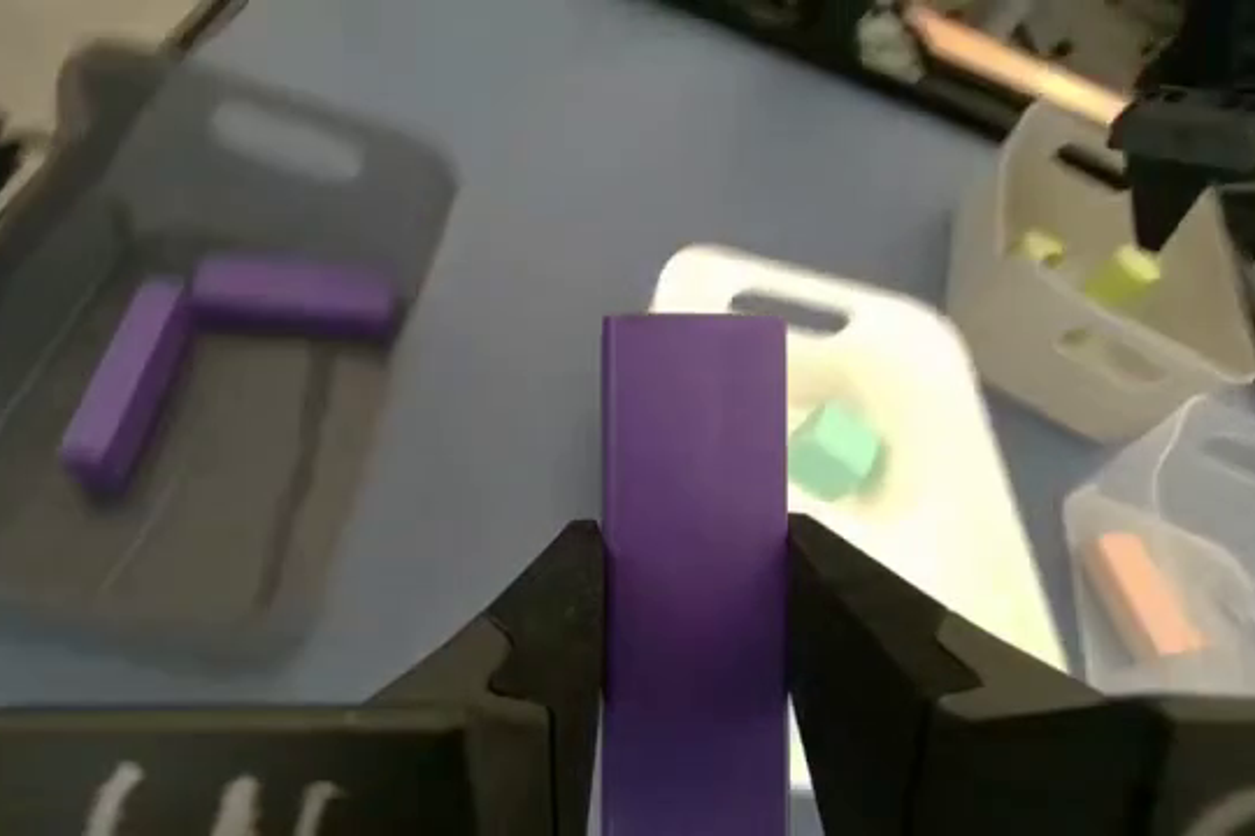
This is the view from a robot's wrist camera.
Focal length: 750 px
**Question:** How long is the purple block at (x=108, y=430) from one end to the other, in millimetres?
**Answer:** 76 millimetres

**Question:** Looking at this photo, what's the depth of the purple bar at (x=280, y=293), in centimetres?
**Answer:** 30 centimetres

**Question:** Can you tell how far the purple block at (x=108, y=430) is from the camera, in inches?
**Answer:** 10 inches

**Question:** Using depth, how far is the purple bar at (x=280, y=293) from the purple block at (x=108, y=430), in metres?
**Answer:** 0.09 metres

